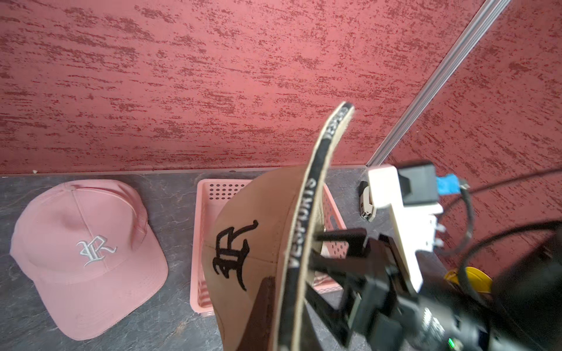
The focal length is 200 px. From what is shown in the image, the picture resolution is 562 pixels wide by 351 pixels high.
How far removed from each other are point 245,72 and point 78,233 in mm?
411

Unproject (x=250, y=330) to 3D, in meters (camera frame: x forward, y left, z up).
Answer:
(0.063, 0.009, -0.047)

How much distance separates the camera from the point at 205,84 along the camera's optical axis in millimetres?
443

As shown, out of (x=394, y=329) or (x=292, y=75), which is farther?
(x=292, y=75)

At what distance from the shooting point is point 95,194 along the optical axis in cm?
35.5

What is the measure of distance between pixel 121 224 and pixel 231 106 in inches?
12.90

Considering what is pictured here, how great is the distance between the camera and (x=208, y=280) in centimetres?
15.2

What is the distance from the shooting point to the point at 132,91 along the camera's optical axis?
16.15 inches

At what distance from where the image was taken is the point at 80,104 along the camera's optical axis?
1.316ft

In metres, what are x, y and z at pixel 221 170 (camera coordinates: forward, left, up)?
(0.613, 0.178, 0.010)

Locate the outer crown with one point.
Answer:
(242, 218)

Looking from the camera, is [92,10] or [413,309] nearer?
[413,309]

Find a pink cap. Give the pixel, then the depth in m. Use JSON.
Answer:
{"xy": [87, 252], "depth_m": 0.312}

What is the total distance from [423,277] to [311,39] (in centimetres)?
45.7

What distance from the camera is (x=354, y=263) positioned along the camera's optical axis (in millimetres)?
170

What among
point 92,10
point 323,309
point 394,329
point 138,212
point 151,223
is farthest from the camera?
point 151,223

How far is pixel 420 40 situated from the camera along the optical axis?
52.7cm

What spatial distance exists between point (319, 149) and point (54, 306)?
1.580 ft

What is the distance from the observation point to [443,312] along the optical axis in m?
0.157
